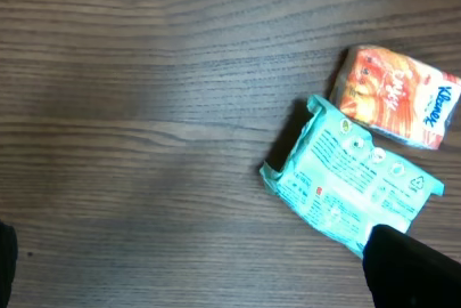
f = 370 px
my fingertips and the orange packet: how far apart in centimeters? Round it. Just the number.
Answer: 22
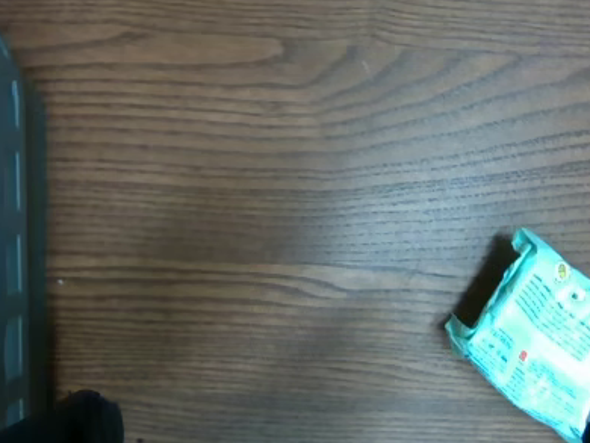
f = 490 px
my fingertips and the teal packet: how far apart in centimeters? Round it. Just the number.
Answer: 19
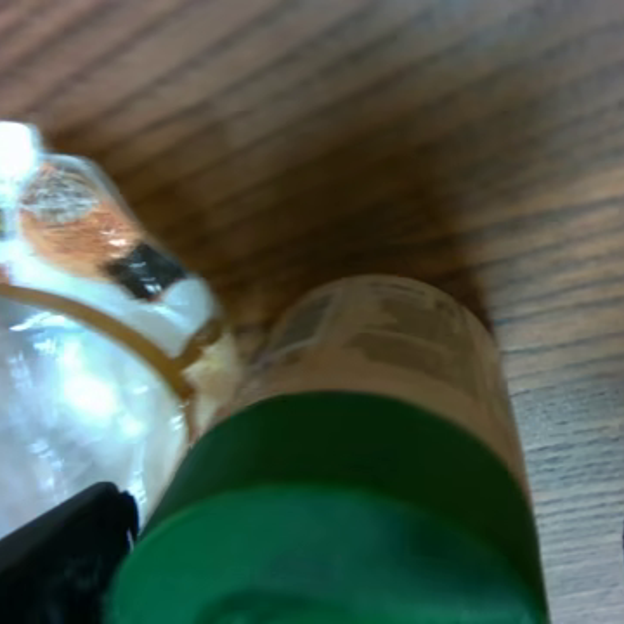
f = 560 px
my fingertips and the small container at pixel [345, 512]: how far apart in centimeters? Round it. Just the number.
Answer: 3
